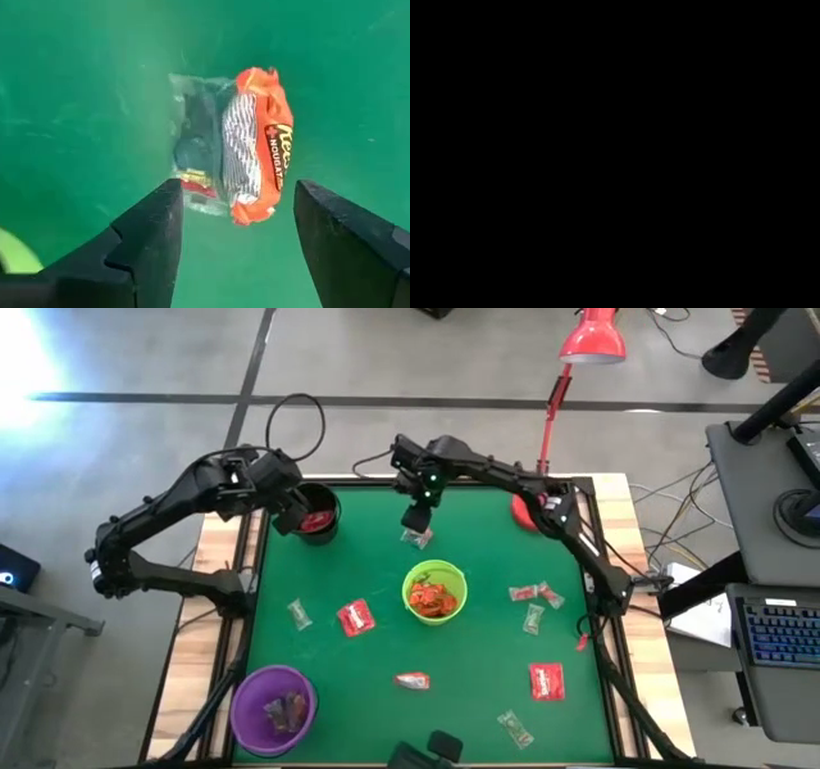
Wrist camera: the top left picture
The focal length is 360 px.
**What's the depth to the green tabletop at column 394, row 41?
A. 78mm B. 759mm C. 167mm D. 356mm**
C. 167mm

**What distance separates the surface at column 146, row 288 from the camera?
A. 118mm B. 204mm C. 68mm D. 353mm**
C. 68mm

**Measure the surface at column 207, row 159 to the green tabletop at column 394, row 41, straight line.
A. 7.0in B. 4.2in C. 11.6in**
B. 4.2in

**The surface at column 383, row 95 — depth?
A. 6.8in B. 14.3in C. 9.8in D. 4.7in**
A. 6.8in

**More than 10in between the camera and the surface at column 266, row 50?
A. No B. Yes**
A. No

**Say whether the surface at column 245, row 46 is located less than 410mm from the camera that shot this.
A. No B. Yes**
B. Yes

